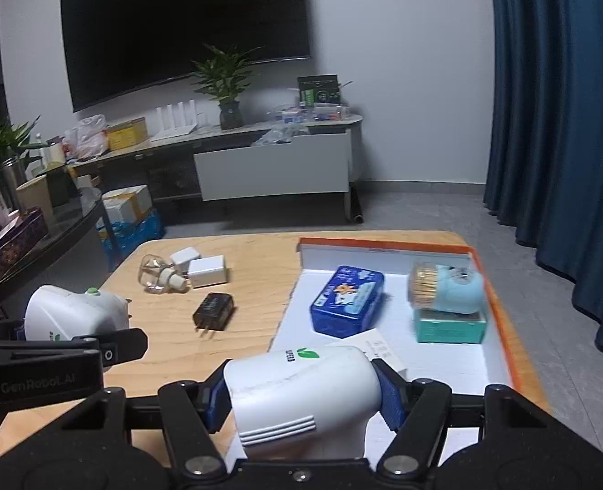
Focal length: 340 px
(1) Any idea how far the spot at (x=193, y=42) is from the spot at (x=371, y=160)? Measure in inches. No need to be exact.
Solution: 43
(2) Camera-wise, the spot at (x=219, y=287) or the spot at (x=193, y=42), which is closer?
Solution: spot at (x=219, y=287)
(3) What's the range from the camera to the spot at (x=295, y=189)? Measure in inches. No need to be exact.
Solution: 52
